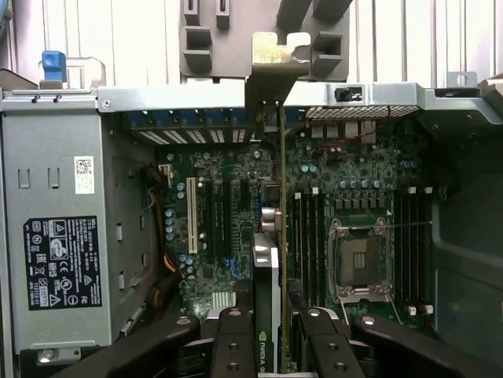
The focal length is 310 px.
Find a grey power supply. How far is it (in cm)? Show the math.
Location: (58, 237)
Edge pixels: (75, 95), (86, 347)
Size in pixels = √((86 − 75)² + (347 − 95)²) = 252 px
Actual size ≈ 17.4 cm
Depth = focal length × actual size ÷ size in pixels = 310 × 17.4 ÷ 252 = 21.4 cm
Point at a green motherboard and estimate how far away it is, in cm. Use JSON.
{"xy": [354, 181], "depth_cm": 36.3}
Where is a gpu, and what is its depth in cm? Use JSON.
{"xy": [265, 268], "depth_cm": 13.1}
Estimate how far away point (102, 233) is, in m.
0.214
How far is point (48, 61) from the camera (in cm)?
21.0
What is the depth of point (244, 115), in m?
0.245
